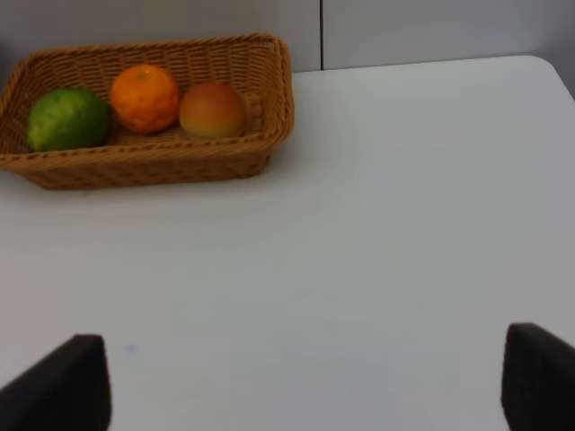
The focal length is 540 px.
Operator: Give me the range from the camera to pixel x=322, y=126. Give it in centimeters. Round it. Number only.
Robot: 61
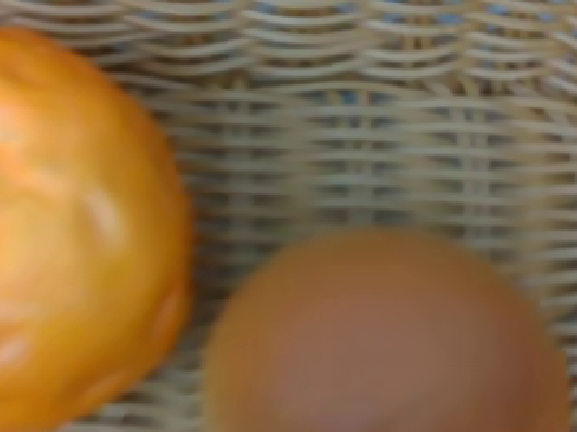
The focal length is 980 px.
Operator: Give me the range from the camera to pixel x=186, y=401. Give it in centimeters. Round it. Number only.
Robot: 22
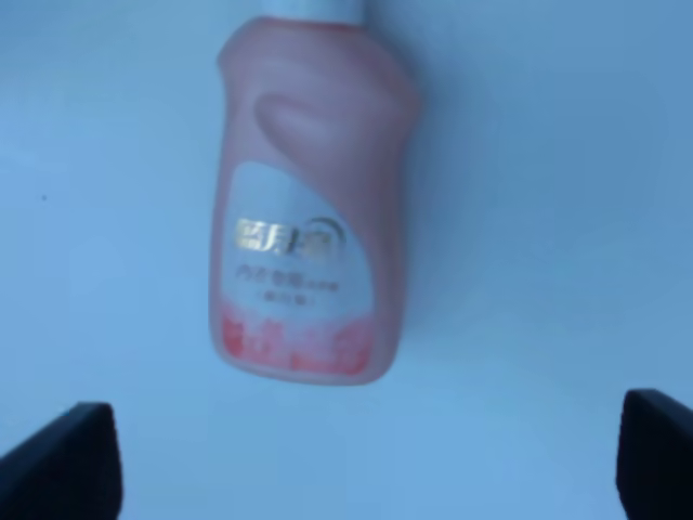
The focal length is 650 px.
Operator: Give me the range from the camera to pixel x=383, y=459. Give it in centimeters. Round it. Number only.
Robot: 22
